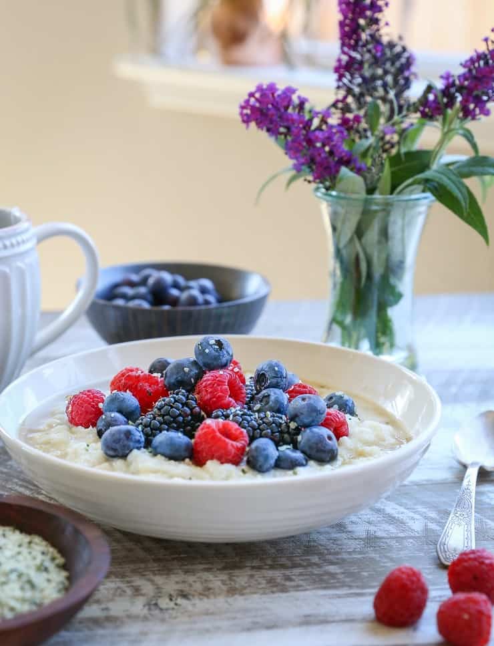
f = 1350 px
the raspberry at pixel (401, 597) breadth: 1.7 cm.
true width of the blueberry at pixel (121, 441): 1.6 cm.
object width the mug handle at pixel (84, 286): 3.6 cm.
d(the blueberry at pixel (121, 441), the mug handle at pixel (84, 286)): 17.8 cm.
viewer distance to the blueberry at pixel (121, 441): 50.5 cm.
